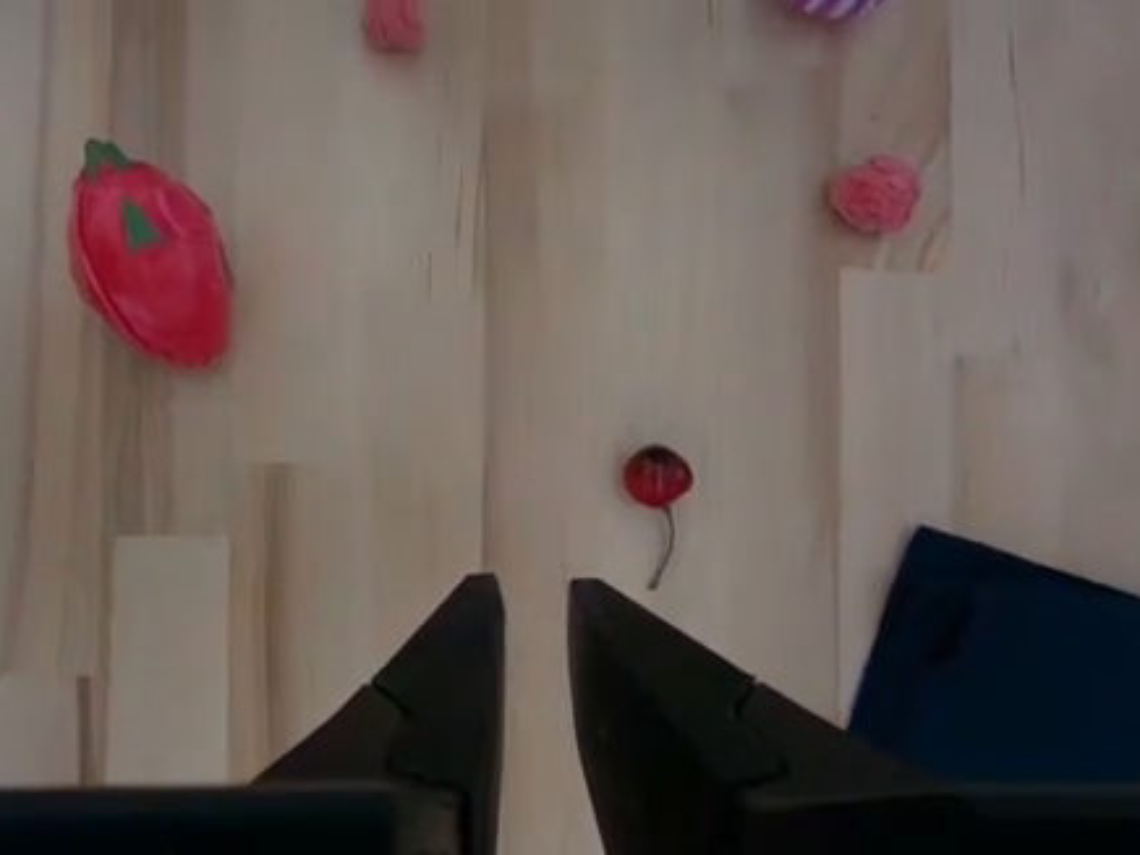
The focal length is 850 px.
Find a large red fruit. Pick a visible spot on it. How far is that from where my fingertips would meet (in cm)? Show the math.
Where the fingertips would meet: pixel (537, 624), depth ≈ 11.0 cm
Large red fruit: pixel (147, 249), depth ≈ 26.5 cm
Forward = object depth − fingertip depth = 26.5 − 11.0 = 15.5 cm
Right of the fingertips ≈ -10.8 cm
Down from the fingertips ≈ -9.0 cm
Straight-line distance = √(forward² + right² + down²) = √(15.5² + (-10.8)² + (-9.0)²) = 20.9 cm
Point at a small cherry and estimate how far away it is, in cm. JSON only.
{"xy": [657, 479], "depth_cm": 30.4}
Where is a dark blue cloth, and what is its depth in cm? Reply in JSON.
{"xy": [1023, 662], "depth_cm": 31.7}
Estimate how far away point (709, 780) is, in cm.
6.2
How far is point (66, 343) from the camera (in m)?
0.306
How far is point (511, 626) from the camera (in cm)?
31.8
